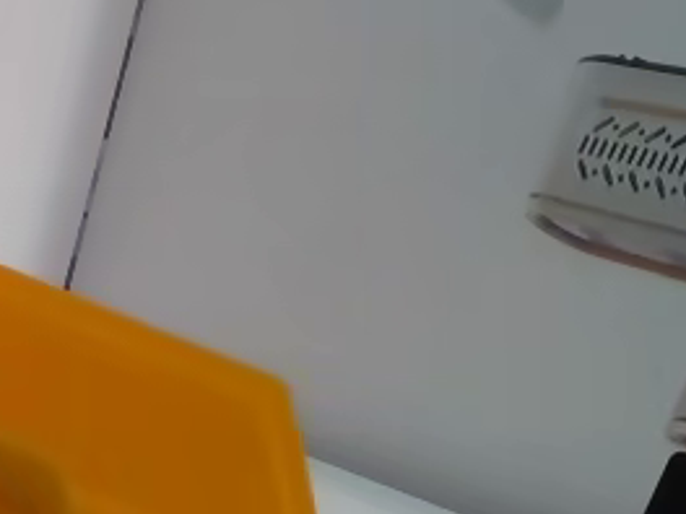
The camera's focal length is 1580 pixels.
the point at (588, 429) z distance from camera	0.800 m
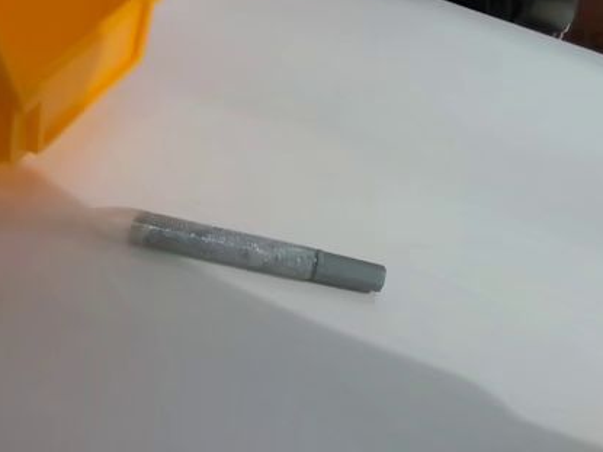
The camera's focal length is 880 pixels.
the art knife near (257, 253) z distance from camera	0.378 m
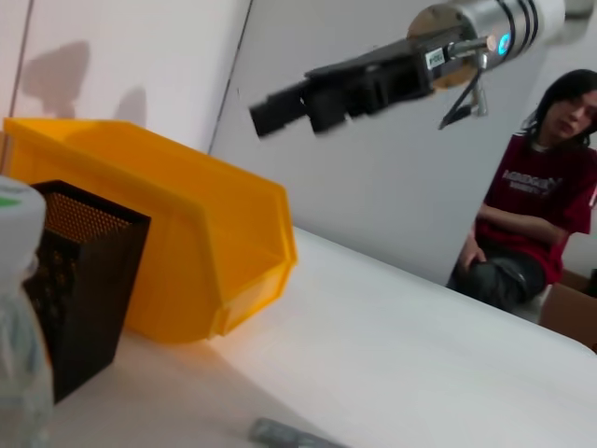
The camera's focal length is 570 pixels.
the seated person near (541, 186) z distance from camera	1.952 m
